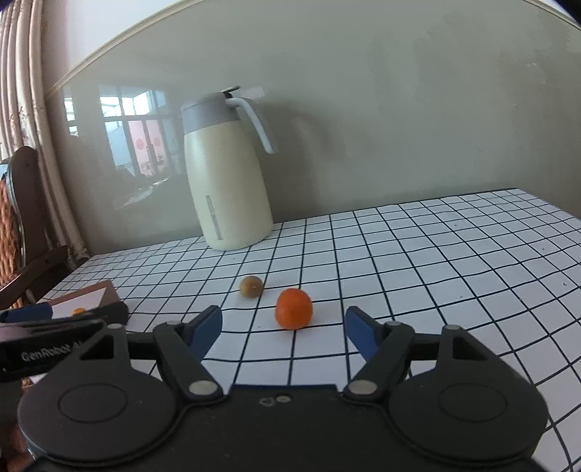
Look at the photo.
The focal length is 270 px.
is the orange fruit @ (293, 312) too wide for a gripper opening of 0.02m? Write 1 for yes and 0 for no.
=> 1
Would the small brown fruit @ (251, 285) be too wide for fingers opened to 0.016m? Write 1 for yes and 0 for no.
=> 1
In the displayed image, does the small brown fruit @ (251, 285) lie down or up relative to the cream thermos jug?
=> Down
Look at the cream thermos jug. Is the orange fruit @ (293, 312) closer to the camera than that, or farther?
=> Closer
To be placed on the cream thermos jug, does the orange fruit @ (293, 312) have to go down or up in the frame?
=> Up
